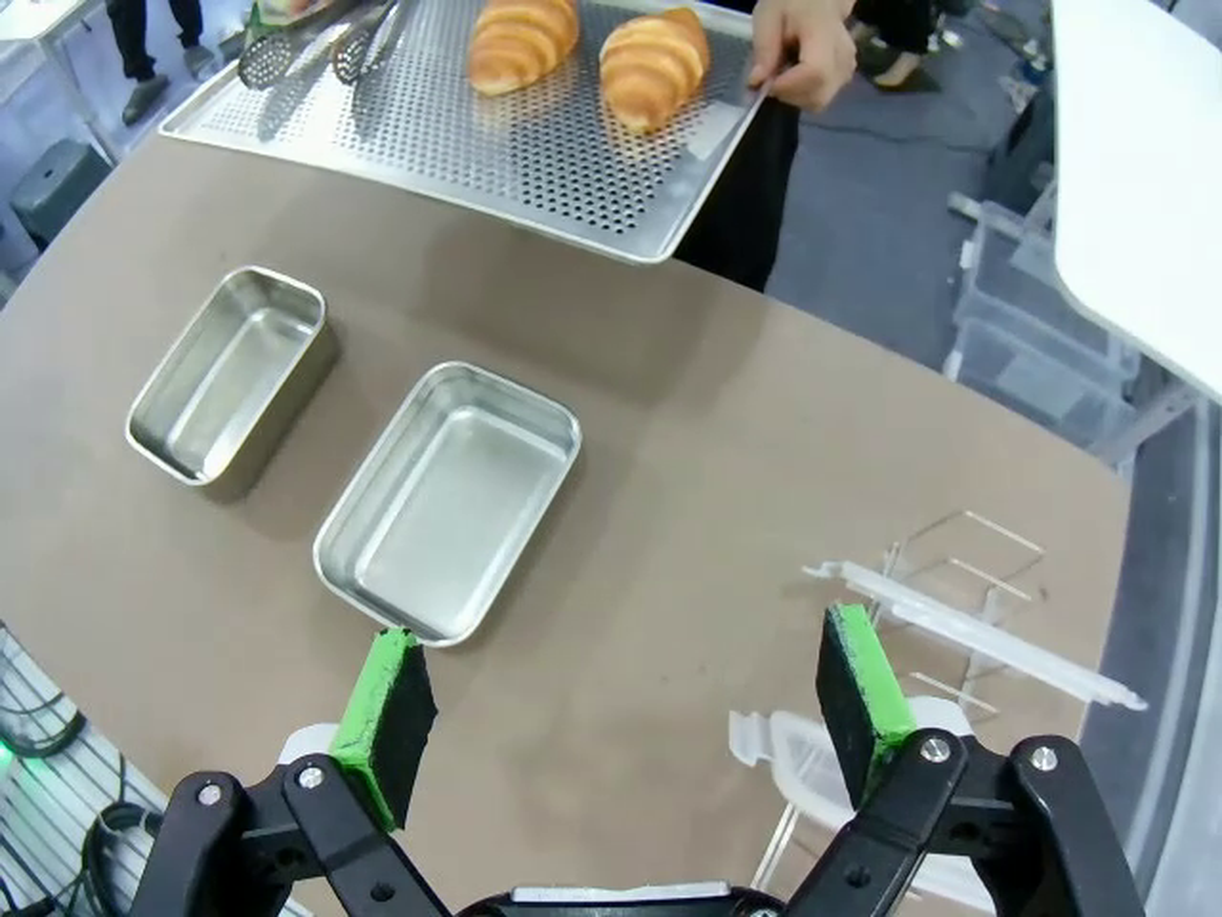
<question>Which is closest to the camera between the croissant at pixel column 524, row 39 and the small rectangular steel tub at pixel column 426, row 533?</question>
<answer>the croissant</answer>
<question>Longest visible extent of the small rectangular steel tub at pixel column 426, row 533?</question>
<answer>19.1 cm</answer>
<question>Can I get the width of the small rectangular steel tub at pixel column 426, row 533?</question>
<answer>12.7 cm</answer>
